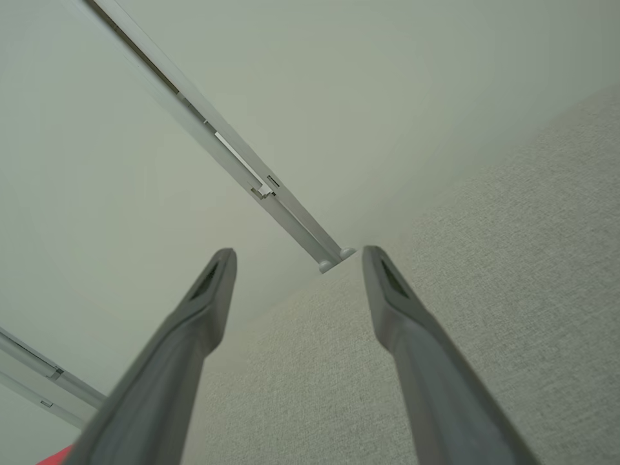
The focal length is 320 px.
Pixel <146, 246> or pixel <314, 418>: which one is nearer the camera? pixel <314, 418>
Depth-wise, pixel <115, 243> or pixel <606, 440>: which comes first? pixel <606, 440>
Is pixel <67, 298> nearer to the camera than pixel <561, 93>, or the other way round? pixel <561, 93>
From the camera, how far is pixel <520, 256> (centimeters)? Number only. 28.8
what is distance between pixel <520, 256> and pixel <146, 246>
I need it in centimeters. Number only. 82.5
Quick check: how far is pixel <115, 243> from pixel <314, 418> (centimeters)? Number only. 76.3
